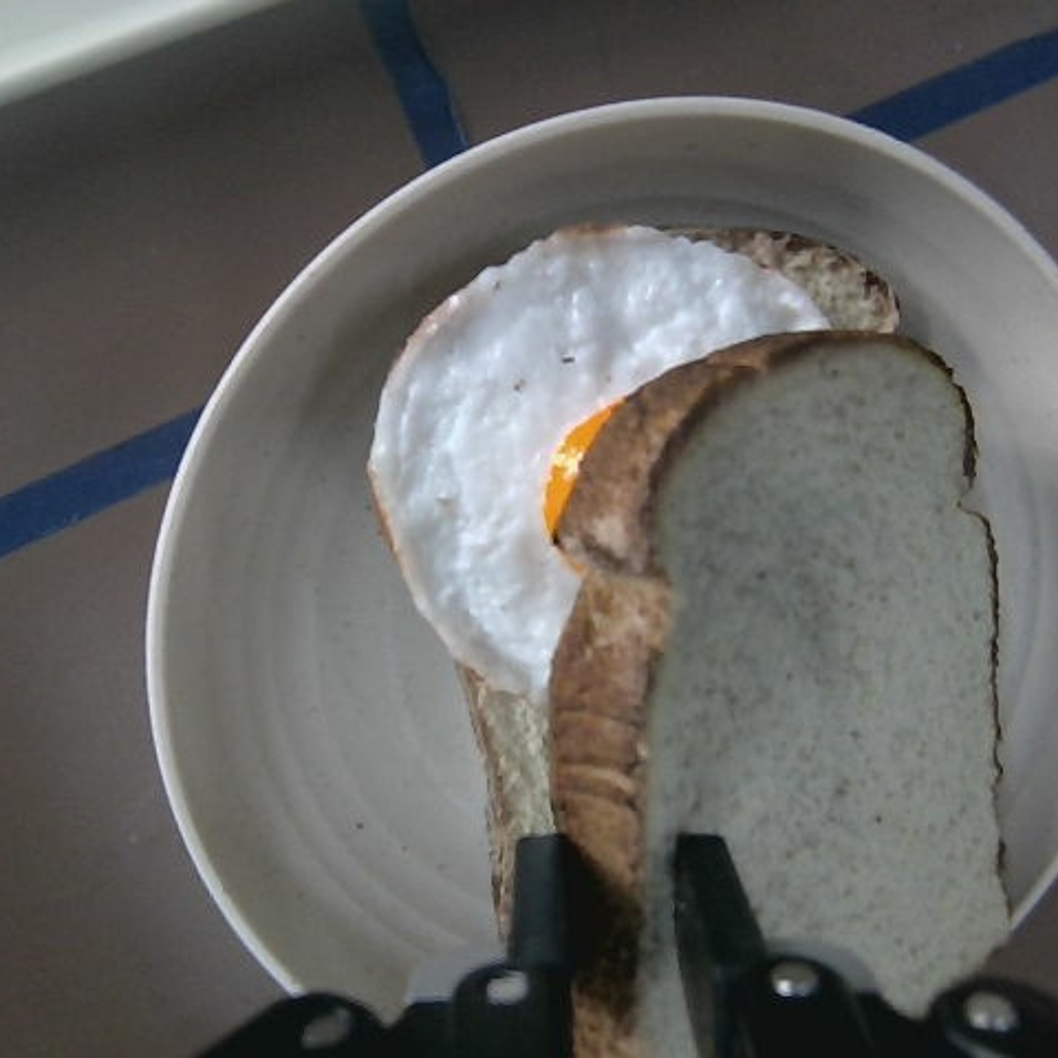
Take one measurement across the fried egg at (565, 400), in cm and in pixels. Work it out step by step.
True span: about 8.0 cm
Edge pixels: (413, 597), (690, 240)
Span in the image = sqrt((690 - 413)^2 + (597 - 240)^2) = 452 px
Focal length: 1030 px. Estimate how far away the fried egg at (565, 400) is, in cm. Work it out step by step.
Depth = focal length * true span / span in the image = 1030 * 8.0 / 452 = 18.2 cm
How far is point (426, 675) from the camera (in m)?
0.206
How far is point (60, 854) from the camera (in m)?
0.205
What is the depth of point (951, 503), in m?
0.168
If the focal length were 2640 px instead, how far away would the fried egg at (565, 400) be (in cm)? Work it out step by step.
Depth = focal length * true span / span in the image = 2640 * 8.0 / 452 = 46.7 cm
